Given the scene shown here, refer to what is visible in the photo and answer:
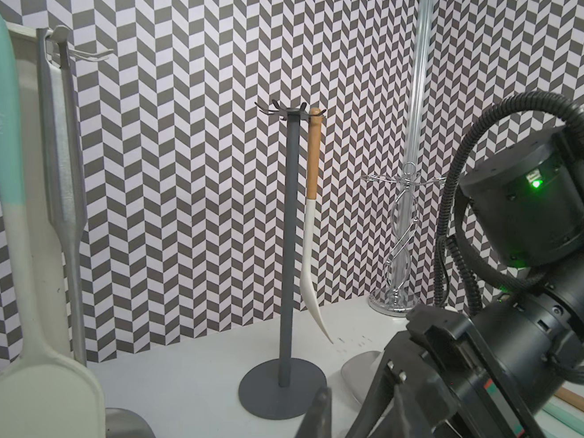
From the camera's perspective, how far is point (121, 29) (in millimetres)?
530

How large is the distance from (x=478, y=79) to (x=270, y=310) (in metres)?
0.763

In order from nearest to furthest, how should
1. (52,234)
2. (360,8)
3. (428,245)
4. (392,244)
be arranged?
(52,234)
(360,8)
(428,245)
(392,244)

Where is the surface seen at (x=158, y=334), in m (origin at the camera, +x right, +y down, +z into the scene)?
(-0.246, 0.208, 0.626)

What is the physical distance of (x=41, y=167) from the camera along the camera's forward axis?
0.262 metres

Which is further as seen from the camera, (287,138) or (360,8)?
(360,8)

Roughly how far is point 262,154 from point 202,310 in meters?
0.333

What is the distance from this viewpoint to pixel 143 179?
57.5cm

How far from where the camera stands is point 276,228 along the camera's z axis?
717 millimetres

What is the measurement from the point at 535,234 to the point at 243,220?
58.0 centimetres

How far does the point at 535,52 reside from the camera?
0.586m

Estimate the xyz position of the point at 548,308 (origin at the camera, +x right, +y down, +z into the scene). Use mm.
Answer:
(141, 46, 141)

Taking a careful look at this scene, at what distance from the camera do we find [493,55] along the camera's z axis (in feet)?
2.186

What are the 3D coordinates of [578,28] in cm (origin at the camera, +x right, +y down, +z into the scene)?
(58.2, -37.0, 51.7)

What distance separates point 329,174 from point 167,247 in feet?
1.300

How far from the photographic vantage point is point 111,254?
57.1 cm

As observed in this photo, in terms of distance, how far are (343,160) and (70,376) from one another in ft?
2.139

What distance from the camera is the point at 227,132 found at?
630mm

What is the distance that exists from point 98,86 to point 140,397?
44.4cm

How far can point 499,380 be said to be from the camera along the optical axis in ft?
0.414

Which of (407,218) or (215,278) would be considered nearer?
(215,278)

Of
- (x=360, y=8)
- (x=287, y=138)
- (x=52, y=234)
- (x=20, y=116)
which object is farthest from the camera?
(x=360, y=8)

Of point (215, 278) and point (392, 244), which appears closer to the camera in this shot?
point (215, 278)
